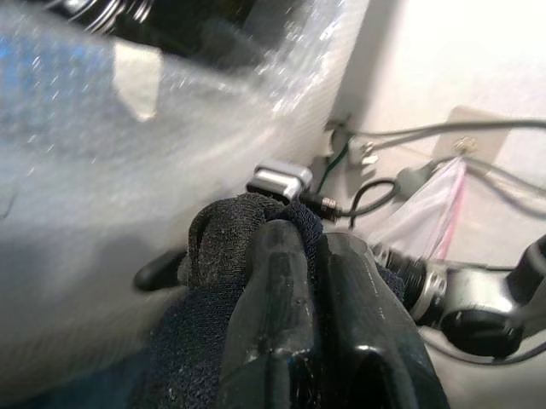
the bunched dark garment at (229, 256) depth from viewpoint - 10.5 centimeters
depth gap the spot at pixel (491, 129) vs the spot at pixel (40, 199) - 30.7 centimeters
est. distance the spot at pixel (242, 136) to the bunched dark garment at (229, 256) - 23.2 centimeters
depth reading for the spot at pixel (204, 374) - 7.7 centimeters
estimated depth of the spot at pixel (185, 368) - 8.0 centimeters
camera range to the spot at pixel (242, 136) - 32.3 centimeters
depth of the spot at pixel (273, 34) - 35.9 centimeters
